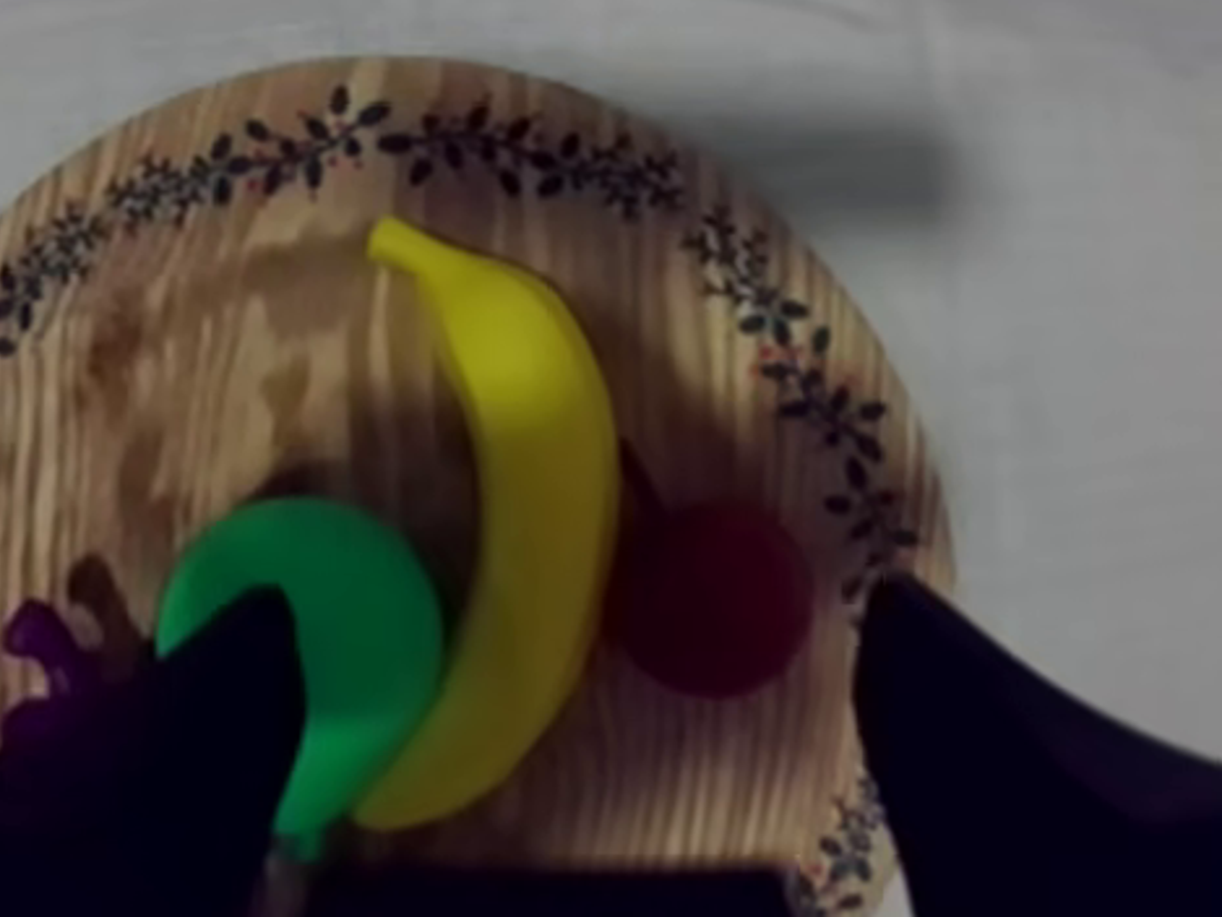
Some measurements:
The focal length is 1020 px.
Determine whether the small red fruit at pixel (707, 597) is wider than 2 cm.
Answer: Yes.
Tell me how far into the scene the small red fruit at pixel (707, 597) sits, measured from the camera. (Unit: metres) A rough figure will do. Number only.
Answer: 0.23
